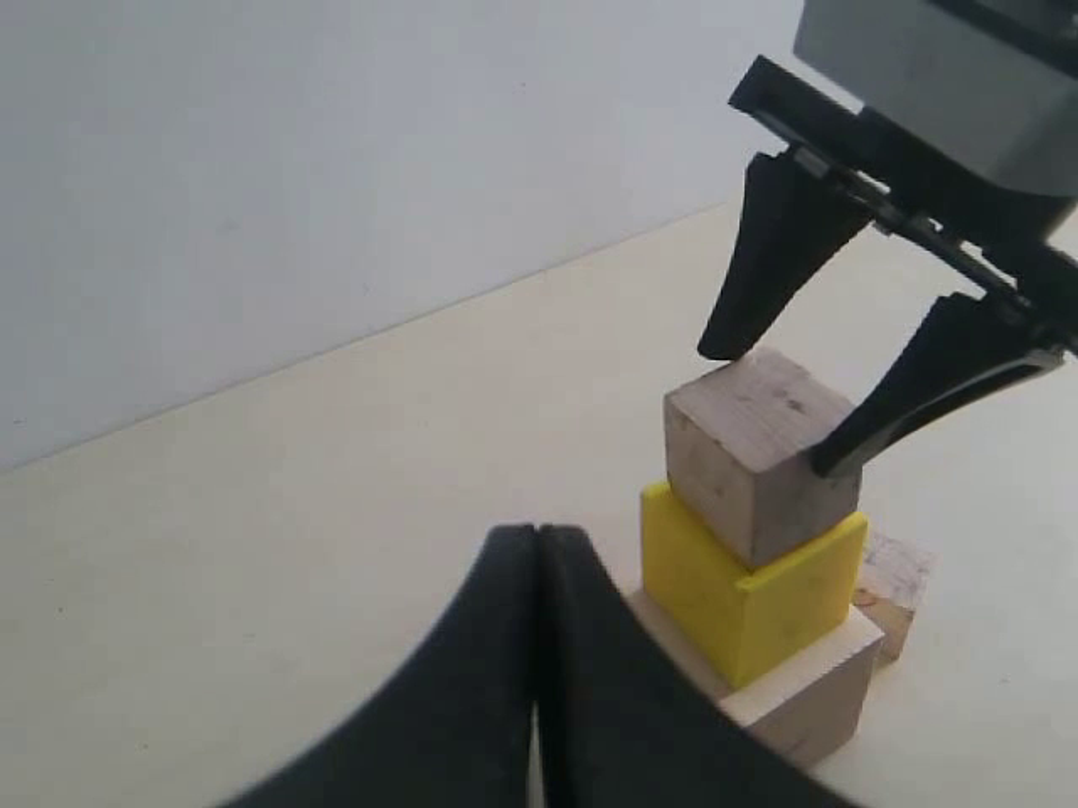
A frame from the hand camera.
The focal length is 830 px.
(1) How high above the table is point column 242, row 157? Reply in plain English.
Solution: Its height is 172 mm.
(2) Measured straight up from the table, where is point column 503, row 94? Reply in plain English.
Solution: Its height is 165 mm.
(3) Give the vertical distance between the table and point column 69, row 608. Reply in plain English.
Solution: Its height is 0 mm.
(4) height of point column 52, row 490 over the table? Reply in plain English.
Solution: It's 0 mm up.
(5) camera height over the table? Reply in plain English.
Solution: It's 389 mm up.
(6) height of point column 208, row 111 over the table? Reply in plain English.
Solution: It's 207 mm up.
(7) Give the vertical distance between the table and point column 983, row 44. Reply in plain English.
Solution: It's 328 mm up.
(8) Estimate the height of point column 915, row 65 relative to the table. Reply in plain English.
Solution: It's 321 mm up.
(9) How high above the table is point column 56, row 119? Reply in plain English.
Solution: Its height is 224 mm.
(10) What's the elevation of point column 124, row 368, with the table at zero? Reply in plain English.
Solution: Its height is 47 mm.
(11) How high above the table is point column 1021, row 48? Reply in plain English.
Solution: Its height is 329 mm.
